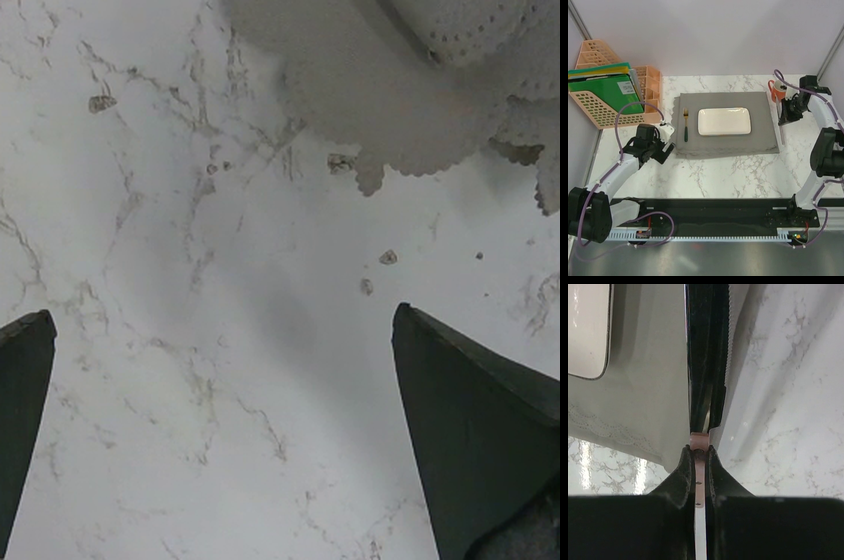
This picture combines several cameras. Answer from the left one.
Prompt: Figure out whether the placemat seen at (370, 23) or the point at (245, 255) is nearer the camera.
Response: The placemat seen at (370, 23) is nearer.

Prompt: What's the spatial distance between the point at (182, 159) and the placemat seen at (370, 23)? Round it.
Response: Straight line: 3 inches.

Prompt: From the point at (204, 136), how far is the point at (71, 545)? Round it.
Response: Looks like 7 inches.

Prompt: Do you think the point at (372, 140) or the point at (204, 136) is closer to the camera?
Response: Pretty sure it's the point at (372, 140).

